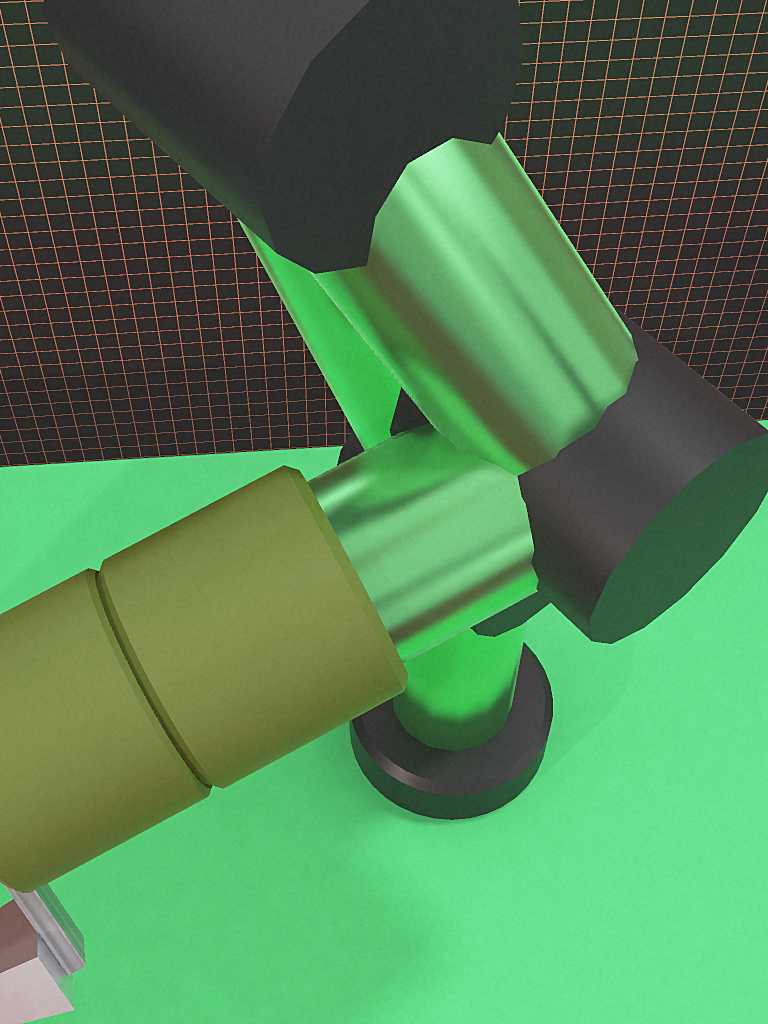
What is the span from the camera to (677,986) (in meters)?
0.65

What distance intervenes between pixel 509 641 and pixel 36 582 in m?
0.27

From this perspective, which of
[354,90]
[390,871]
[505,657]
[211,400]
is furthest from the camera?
[211,400]

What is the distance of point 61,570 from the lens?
0.76m

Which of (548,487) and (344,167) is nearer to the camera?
(344,167)

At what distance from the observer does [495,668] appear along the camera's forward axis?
615 millimetres

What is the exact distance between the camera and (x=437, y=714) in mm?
645

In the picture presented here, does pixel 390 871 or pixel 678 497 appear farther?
pixel 390 871

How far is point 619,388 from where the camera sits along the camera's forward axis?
0.37 metres

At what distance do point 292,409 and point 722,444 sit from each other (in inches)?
26.68

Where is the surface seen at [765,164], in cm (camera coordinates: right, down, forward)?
(22.2, -20.2, 87.6)

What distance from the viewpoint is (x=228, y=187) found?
1.000ft

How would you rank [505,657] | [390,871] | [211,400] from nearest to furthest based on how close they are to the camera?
[505,657] → [390,871] → [211,400]

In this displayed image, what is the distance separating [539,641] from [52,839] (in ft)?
1.33

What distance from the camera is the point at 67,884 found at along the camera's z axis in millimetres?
669

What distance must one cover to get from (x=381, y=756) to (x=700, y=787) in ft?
0.50

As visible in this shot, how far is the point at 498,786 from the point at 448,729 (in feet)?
0.12

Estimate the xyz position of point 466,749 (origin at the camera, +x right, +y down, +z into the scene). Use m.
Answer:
(0.037, 0.106, 0.671)

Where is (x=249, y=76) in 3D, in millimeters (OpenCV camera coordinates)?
(-26, -83, 286)

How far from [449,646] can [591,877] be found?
0.497 feet

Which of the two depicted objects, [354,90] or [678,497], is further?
[678,497]

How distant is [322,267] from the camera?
32.4cm

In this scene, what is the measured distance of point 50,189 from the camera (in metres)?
0.84
